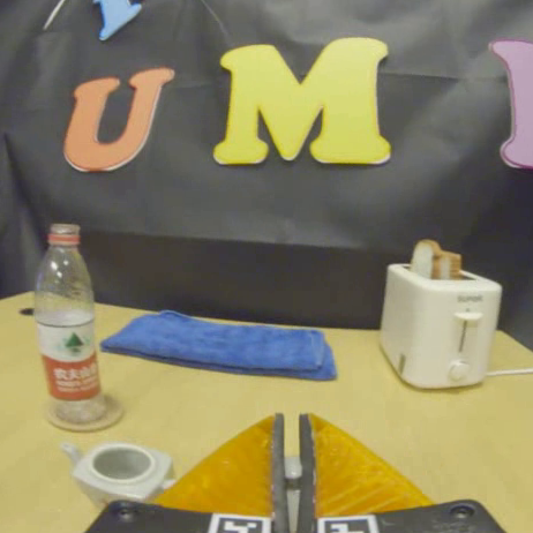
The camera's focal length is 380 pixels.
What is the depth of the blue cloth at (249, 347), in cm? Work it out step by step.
True span ~ 32.8 cm
Edges: (119, 331), (332, 358)
Span in pixels = sqrt((332 - 119)**2 + (358 - 331)**2) = 215 px
Depth = focal length * true span / span in pixels = 380 * 32.8 / 215 = 58.0 cm
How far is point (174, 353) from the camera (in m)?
0.514
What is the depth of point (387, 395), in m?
0.461
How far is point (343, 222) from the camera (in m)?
0.666
